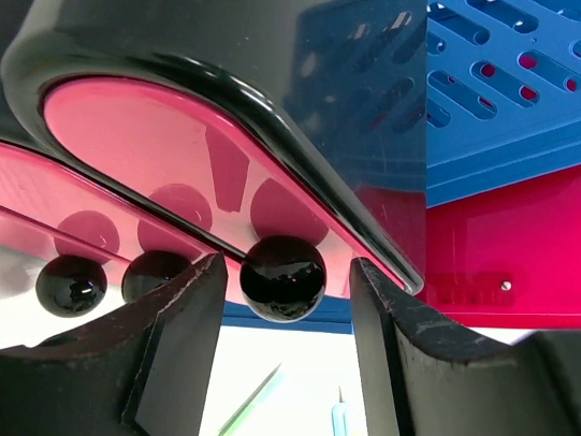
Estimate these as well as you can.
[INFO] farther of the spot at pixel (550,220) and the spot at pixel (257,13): The spot at pixel (550,220)
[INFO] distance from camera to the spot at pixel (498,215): 0.376 m
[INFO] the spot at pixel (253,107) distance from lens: 0.087 m
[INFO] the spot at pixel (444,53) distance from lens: 0.285 m
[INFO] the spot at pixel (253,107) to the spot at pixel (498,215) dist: 0.350 m
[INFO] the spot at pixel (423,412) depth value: 0.061 m
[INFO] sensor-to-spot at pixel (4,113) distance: 0.106 m
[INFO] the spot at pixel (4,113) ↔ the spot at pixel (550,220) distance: 0.389 m
